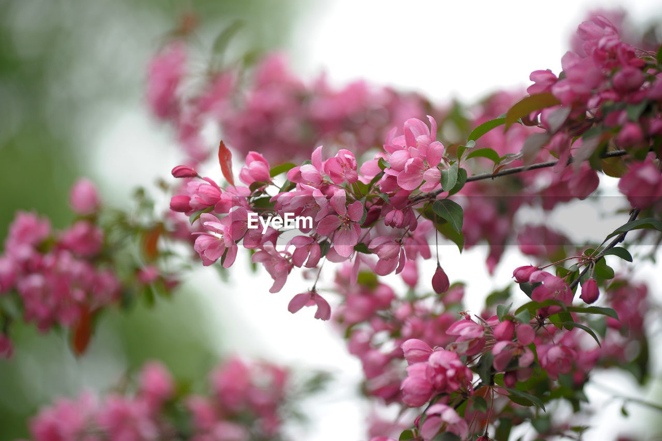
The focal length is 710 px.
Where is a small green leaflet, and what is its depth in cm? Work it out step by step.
Pixel: (529, 106)
Edge pixels: (506, 118), (553, 95)
Size in pixels = √((553 − 506)² + (118 − 95)²) = 52 px
Actual size ≈ 2.8 cm
Distance = focal length × actual size / size in pixels = 710 × 2.8 / 52 = 38.2 cm
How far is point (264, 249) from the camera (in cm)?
42.1
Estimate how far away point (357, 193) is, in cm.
41.5
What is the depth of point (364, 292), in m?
0.609
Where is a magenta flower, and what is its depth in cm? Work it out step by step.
Pixel: (342, 224)
Edge pixels: (342, 256), (343, 190)
Size in pixels = √((343 − 342)² + (256 − 190)²) = 66 px
Actual size ≈ 3.8 cm
Distance = focal length × actual size / size in pixels = 710 × 3.8 / 66 = 40.9 cm
